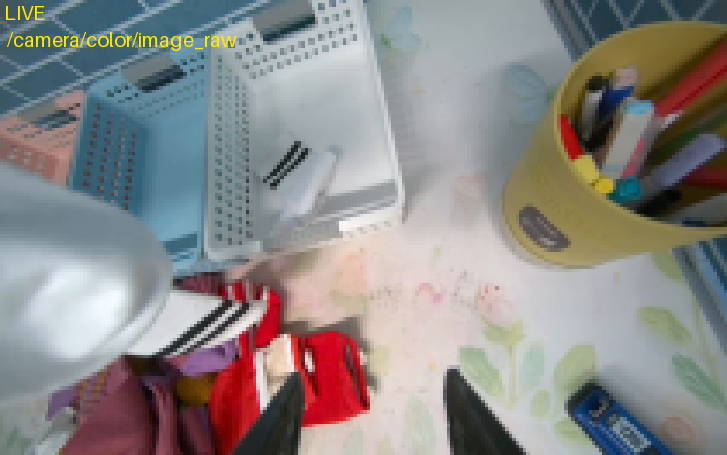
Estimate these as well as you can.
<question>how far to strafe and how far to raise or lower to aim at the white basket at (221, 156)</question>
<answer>left: 7.2 inches / up: 1.1 inches</answer>
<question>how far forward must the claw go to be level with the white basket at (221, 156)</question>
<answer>10.1 inches</answer>
